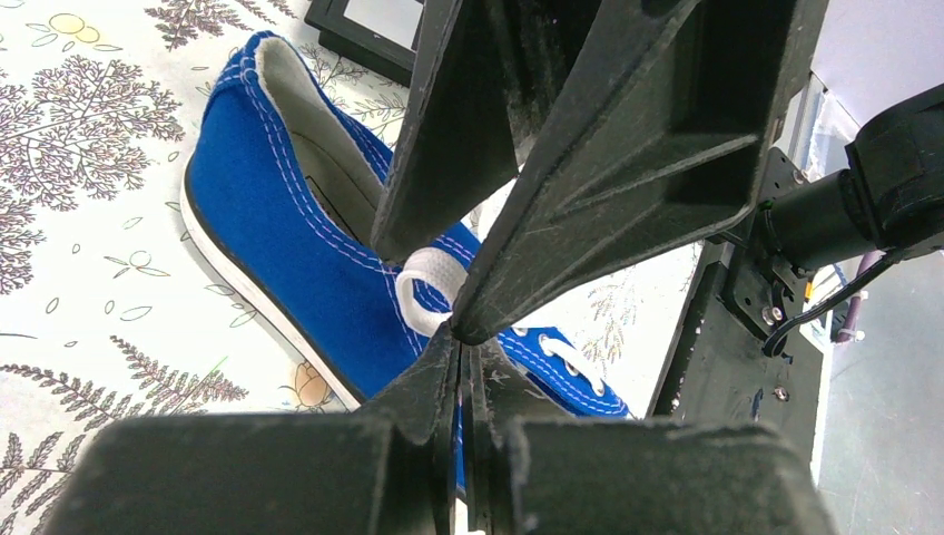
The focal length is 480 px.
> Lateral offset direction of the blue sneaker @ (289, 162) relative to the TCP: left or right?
Left
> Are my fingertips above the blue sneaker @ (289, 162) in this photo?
No
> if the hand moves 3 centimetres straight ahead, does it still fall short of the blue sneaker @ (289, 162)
Yes
